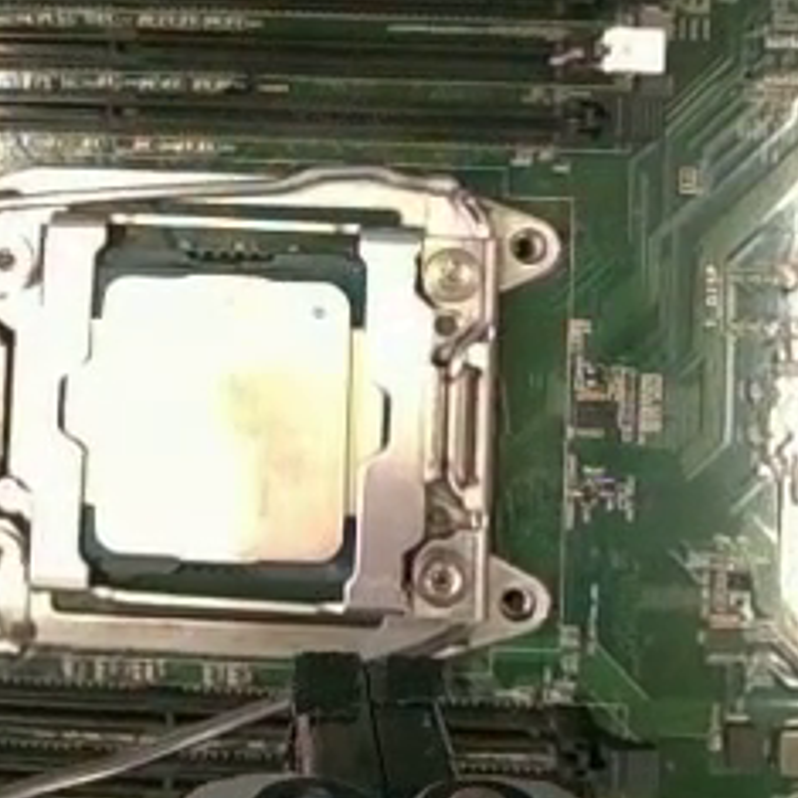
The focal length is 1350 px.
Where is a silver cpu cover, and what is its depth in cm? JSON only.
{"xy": [202, 388], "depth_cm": 20.6}
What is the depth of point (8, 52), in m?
0.22
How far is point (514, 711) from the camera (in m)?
0.21
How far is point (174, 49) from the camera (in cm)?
21.6
